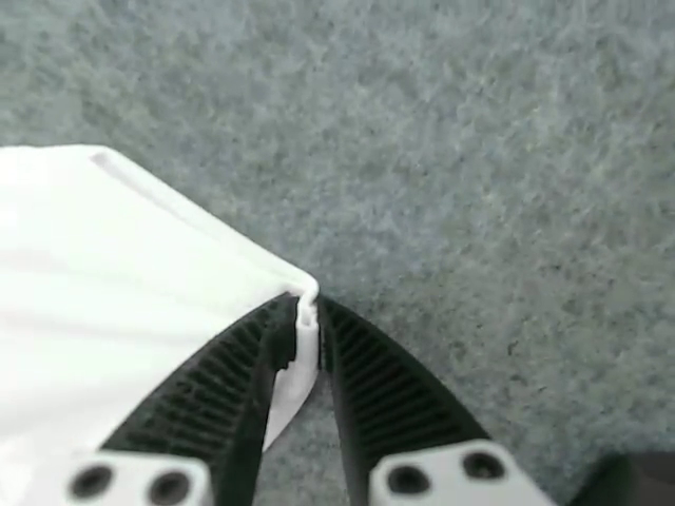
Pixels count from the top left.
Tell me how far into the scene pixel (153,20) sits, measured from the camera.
0.101 meters.

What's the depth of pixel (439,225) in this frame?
0.116 meters.

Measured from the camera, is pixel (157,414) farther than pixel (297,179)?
No.

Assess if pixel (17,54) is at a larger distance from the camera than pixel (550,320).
No.

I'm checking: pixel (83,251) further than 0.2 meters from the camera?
No.

